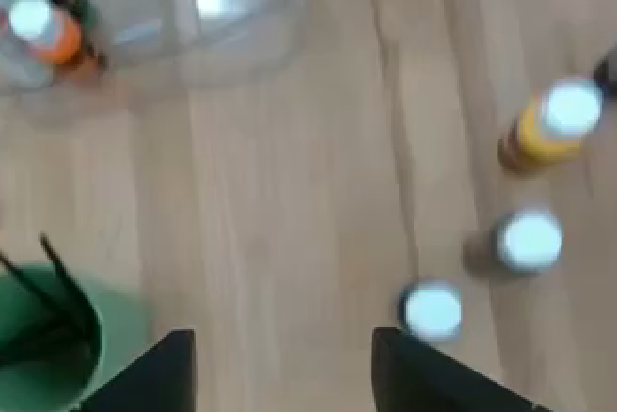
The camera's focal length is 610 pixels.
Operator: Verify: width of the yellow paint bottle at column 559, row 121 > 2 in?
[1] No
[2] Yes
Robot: [1] No
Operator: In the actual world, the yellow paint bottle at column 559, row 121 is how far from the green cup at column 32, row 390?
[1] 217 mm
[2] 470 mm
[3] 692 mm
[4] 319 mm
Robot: [4] 319 mm
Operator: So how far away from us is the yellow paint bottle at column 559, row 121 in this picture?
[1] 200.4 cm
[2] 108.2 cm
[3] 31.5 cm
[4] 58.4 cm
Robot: [3] 31.5 cm
